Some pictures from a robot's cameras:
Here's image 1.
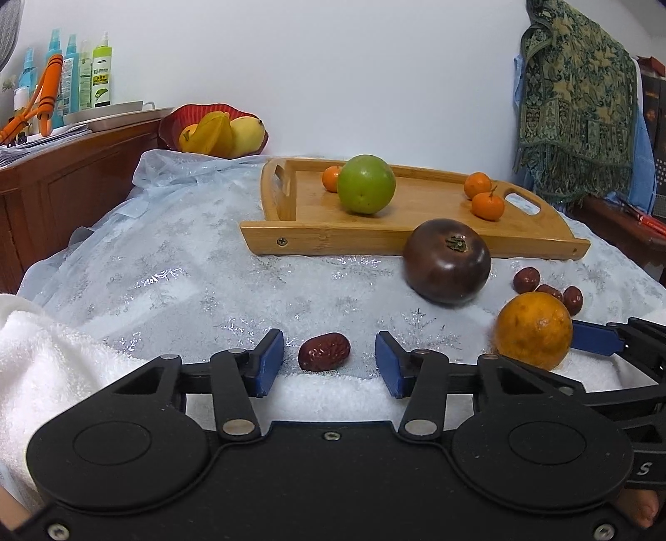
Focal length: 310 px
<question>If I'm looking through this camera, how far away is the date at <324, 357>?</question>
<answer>150 mm</answer>
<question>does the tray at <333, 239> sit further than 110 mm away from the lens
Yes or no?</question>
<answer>Yes</answer>
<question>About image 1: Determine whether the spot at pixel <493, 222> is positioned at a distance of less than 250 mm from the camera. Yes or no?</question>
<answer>No</answer>
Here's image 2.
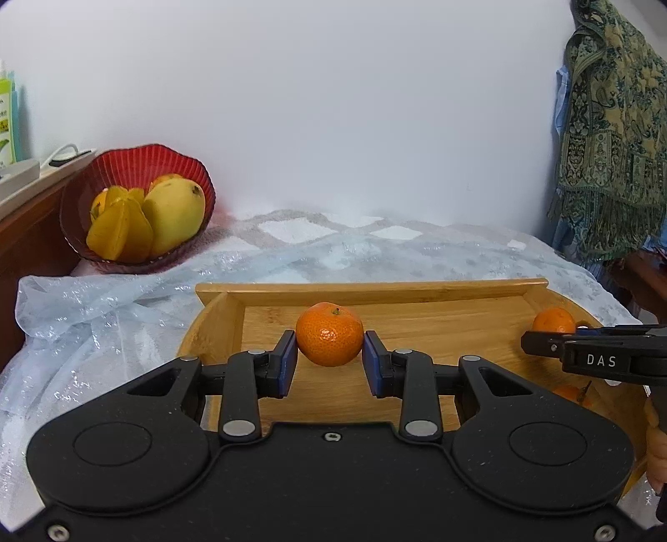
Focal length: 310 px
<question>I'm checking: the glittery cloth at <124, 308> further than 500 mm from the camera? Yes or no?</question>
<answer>No</answer>
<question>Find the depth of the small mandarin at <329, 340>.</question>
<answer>137 mm</answer>
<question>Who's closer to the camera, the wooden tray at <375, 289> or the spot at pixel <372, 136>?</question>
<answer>The wooden tray at <375, 289></answer>
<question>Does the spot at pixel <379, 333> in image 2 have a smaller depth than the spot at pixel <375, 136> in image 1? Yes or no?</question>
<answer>Yes</answer>
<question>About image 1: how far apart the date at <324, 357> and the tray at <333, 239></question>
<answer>111 mm</answer>
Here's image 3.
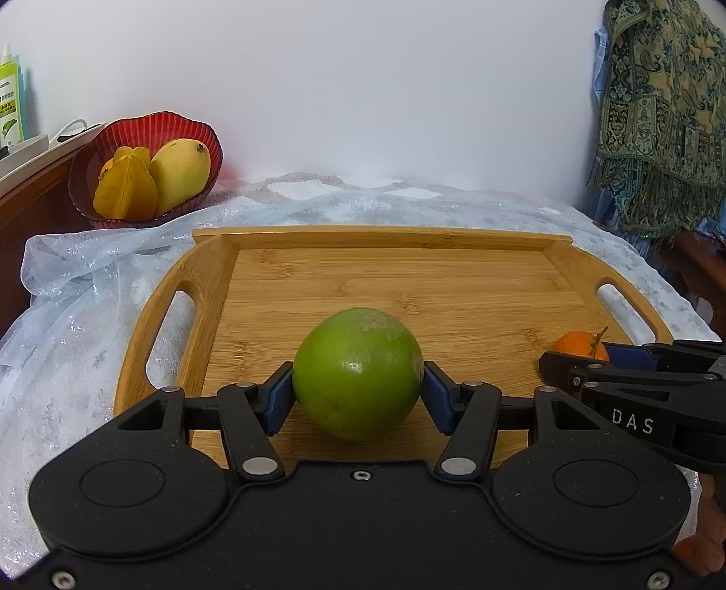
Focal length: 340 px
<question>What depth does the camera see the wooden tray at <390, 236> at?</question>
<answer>295 mm</answer>
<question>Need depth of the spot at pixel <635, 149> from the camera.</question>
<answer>433 mm</answer>
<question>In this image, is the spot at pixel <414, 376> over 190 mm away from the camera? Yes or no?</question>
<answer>No</answer>
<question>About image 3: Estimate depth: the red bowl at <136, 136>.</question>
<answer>386 mm</answer>
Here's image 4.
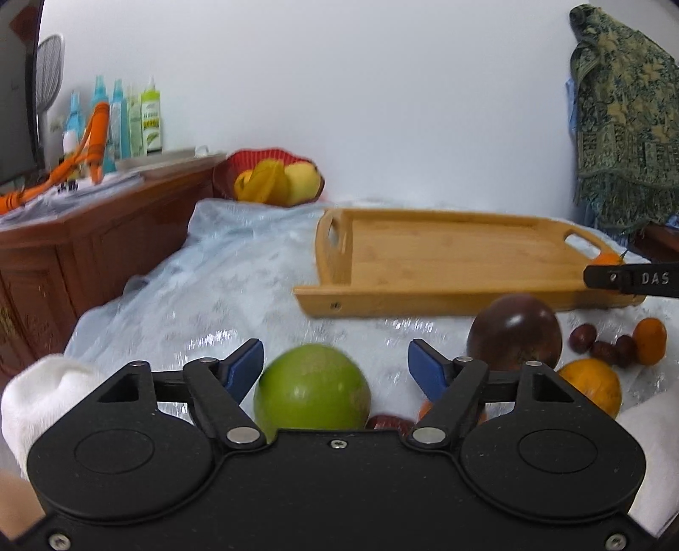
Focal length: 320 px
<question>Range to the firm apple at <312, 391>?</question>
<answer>120 mm</answer>
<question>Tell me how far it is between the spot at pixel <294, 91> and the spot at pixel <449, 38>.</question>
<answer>405 mm</answer>
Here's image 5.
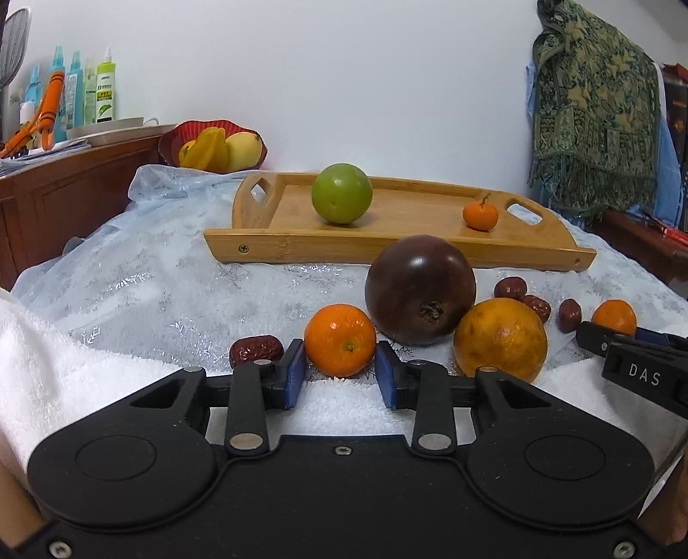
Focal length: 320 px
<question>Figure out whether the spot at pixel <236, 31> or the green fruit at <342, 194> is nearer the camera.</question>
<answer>The green fruit at <342, 194></answer>
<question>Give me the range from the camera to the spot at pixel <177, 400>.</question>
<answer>72 mm</answer>
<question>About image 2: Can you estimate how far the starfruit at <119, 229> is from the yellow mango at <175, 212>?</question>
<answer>68 mm</answer>
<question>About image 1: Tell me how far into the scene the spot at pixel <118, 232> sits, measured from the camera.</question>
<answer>278 mm</answer>
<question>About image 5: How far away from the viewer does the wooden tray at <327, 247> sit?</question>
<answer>244 mm</answer>
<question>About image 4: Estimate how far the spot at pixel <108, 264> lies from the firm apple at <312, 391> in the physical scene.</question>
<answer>325 mm</answer>
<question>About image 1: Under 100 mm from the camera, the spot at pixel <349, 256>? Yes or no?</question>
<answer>No</answer>
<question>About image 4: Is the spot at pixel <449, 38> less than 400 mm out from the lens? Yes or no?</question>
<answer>No</answer>
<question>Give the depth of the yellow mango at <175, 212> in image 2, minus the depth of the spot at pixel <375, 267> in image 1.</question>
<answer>70 mm</answer>
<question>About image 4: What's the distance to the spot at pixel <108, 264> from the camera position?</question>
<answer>304 mm</answer>
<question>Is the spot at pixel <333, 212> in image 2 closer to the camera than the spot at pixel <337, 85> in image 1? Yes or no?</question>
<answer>Yes</answer>
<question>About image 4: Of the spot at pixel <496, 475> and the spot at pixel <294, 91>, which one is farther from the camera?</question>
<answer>The spot at pixel <294, 91></answer>
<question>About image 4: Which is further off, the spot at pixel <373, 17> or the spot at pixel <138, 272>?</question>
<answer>The spot at pixel <373, 17></answer>
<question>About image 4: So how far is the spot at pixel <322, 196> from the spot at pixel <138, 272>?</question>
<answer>492 mm</answer>
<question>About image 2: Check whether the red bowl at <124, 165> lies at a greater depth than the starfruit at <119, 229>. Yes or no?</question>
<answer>Yes</answer>
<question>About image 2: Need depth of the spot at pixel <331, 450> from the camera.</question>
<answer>55 mm</answer>
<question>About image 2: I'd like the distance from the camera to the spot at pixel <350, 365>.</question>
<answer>217 mm</answer>
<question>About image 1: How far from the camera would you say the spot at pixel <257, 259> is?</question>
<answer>236 mm</answer>
